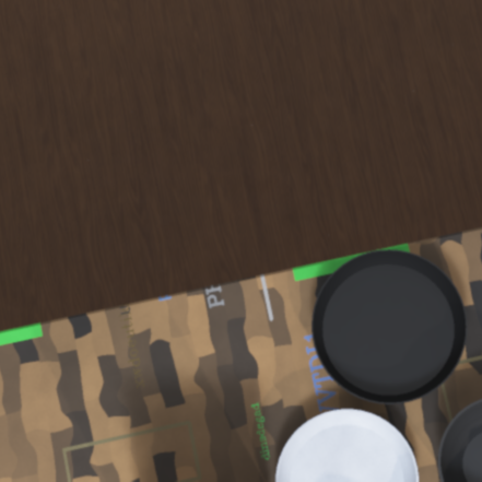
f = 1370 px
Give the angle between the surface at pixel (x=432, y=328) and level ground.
0 deg
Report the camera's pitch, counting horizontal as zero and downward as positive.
78 deg
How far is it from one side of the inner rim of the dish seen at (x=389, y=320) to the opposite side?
112 millimeters
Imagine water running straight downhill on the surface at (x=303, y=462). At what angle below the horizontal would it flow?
0 deg
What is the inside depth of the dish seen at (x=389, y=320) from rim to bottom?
18 millimeters
